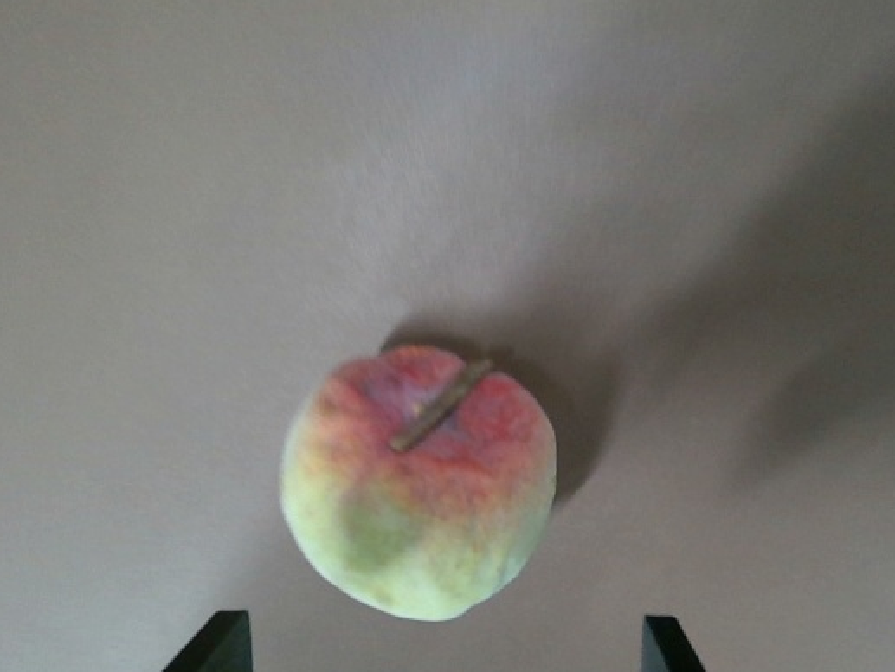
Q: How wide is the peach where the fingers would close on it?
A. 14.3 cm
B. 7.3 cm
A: B
